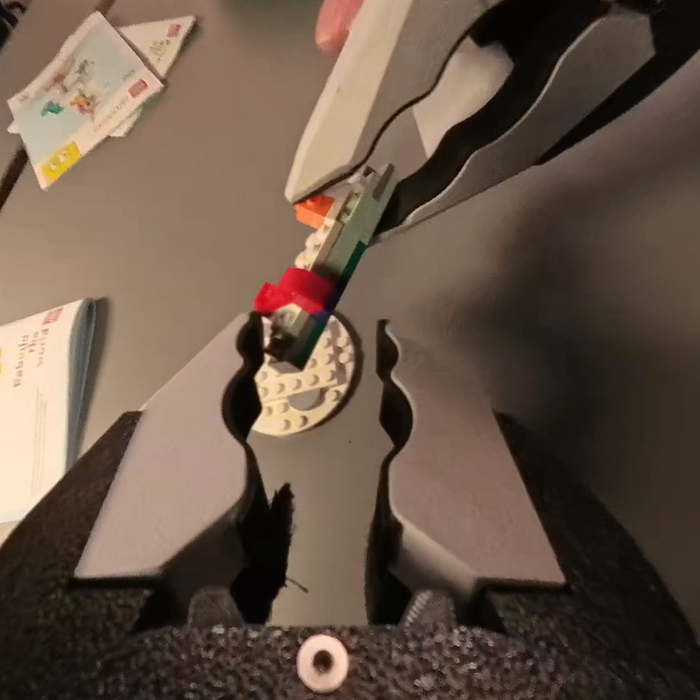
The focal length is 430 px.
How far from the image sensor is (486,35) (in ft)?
0.477

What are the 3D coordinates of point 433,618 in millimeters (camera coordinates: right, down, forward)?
(11, 36, 57)

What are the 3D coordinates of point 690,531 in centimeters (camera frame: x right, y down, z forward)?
(10.1, 5.5, 13.5)

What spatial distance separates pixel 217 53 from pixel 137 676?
0.398 meters

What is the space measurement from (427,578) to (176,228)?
0.837 feet

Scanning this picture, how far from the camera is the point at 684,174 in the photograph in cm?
18.3

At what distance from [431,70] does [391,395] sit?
84mm

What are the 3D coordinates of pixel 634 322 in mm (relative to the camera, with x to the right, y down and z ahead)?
(102, -9, 165)

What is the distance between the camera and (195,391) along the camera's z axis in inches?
3.80

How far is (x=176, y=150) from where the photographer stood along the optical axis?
29.7 centimetres

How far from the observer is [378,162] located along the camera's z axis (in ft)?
0.766

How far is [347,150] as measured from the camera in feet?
0.402

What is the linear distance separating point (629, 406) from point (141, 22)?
49.7 cm

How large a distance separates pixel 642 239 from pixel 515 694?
7.03 inches

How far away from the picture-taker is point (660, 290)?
167mm

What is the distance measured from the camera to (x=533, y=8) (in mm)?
134

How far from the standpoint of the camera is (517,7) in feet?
0.444

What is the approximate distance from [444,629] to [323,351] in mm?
143
